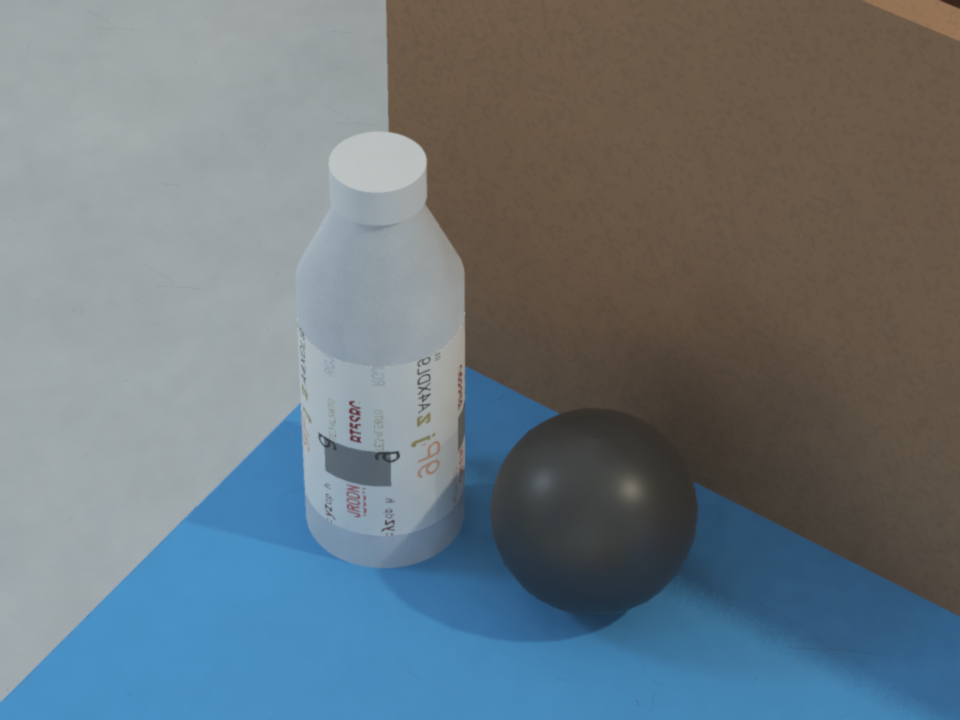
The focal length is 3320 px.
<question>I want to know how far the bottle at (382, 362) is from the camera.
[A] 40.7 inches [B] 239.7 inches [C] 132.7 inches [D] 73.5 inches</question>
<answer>A</answer>
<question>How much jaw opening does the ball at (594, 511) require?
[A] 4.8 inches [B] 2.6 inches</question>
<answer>B</answer>
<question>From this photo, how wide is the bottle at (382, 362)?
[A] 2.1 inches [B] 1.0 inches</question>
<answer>A</answer>
